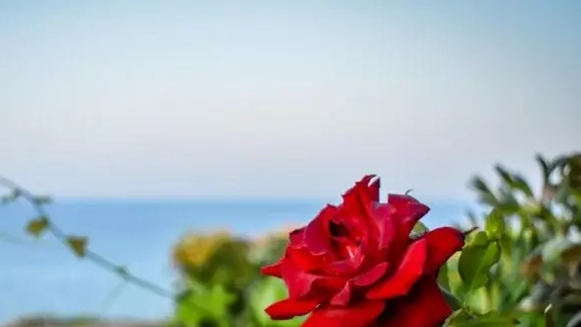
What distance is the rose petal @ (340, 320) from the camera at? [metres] I'd estimate 0.664 metres.
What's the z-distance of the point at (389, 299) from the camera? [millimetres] Maybe 669 millimetres.
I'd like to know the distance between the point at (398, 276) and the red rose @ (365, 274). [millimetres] approx 16 millimetres
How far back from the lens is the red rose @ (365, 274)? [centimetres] Its depth is about 66.5 centimetres.
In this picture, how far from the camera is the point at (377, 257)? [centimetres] The camera is 67.6 centimetres from the point at (377, 257).
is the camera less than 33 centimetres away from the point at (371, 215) Nope.
